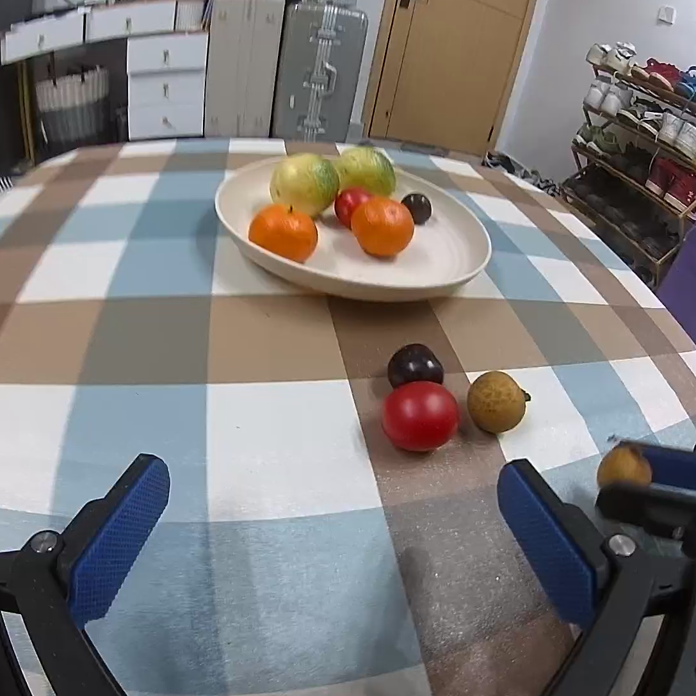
Which way could the greener speckled round fruit located at (497, 401) slide in the image and risk hitting the orange located at (280, 230), left or right?
left

From the camera's view, which side of the greener speckled round fruit located at (497, 401) should you push, left or right, to slide it away from the orange located at (280, 230)?
left

